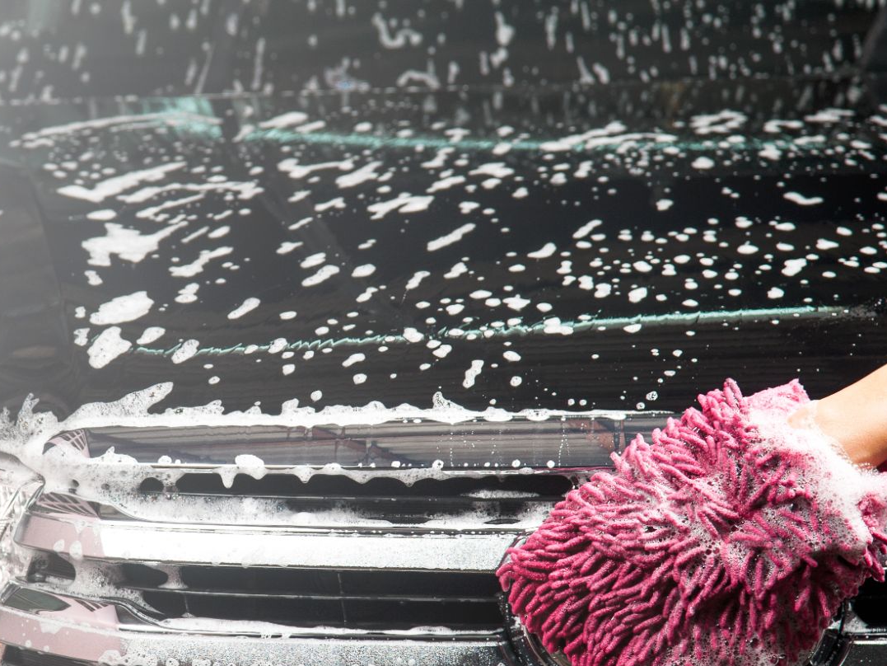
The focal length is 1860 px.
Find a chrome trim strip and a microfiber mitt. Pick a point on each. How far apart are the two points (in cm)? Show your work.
Chrome trim strip: at (241, 645), depth ~ 153.3 cm
Microfiber mitt: at (702, 565), depth ~ 139.5 cm
Offset in the image plane ~ 35.6 cm
Depth offset = 153.3 - 139.5 = 13.8 cm
Total distance = sqrt(offset in the image plane**2 + depth offset**2) = sqrt(35.6**2 + 13.8**2) = 38.2 cm
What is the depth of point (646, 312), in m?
1.576
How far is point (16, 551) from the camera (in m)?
1.595
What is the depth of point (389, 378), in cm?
152.3
